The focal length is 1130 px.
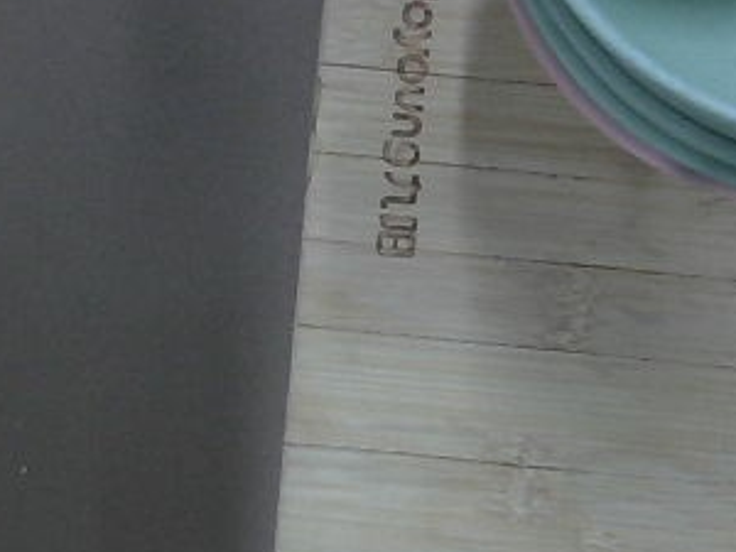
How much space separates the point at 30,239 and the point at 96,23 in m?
0.060

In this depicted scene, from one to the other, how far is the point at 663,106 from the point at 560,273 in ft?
0.324

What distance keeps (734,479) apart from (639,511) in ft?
0.085

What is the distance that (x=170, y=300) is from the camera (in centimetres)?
30.3

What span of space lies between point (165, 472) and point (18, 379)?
0.047m

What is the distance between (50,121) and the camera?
30.1cm

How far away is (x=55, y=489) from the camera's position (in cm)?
30.7

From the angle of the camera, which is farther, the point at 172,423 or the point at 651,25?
the point at 172,423

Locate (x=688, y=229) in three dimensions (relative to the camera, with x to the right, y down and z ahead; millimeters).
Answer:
(81, -12, 288)

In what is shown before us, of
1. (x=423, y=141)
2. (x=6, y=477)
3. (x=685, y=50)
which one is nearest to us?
(x=685, y=50)

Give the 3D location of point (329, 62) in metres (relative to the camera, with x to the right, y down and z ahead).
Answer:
(-0.010, -0.054, 0.286)

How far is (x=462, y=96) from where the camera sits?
286 millimetres

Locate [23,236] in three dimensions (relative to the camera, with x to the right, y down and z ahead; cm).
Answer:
(-9.2, -1.1, 30.3)

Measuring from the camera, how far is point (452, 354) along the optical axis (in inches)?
11.44

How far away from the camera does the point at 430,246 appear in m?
0.289

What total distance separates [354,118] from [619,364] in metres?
0.092

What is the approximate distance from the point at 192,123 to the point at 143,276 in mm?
43

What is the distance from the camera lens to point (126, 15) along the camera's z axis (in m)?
0.299

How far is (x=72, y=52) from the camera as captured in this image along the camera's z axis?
0.983 ft

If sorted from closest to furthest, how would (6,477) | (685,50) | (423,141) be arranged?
(685,50)
(423,141)
(6,477)

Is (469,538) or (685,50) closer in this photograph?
(685,50)

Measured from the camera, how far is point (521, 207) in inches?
11.33

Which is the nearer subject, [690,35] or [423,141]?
[690,35]
